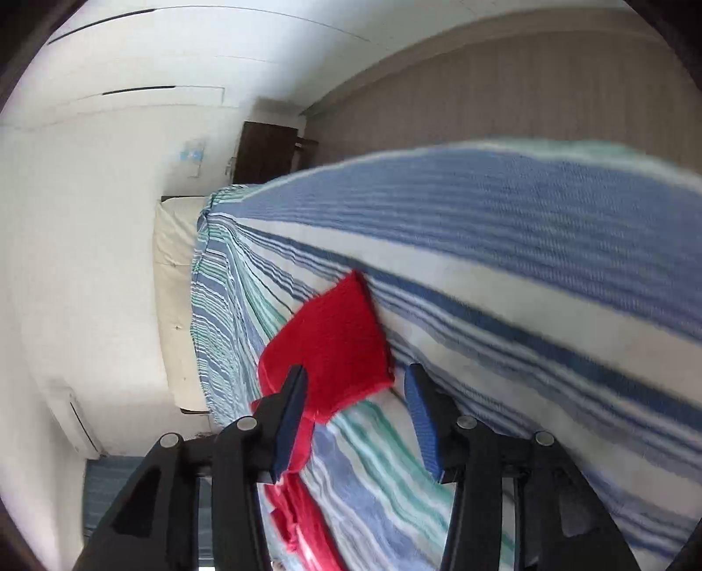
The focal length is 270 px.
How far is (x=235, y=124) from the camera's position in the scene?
1404 mm

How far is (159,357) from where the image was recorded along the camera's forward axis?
1.687 metres

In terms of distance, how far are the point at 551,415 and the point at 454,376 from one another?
4.0cm

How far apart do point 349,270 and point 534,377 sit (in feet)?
0.359

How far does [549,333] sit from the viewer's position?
63 mm

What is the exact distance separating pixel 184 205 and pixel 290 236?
1.558 metres

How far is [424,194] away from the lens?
0.105 metres

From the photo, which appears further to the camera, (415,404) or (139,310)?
(139,310)

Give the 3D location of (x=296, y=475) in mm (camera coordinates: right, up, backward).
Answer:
(-75, -235, -309)

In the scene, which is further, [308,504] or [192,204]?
[192,204]

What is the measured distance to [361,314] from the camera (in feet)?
0.442

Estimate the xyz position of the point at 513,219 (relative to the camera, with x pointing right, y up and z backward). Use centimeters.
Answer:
(5.2, 2.7, -7.3)

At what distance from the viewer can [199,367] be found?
1636 mm

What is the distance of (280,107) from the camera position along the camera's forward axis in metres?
1.384

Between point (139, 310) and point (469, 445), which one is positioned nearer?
point (469, 445)

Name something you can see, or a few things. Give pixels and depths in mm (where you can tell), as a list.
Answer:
- dark cabinet [263,149]: 1279 mm
- bedspread [527,308]: 70 mm
- white wall [88,220]

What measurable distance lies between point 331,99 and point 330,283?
5.082 ft

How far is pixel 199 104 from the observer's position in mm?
1221
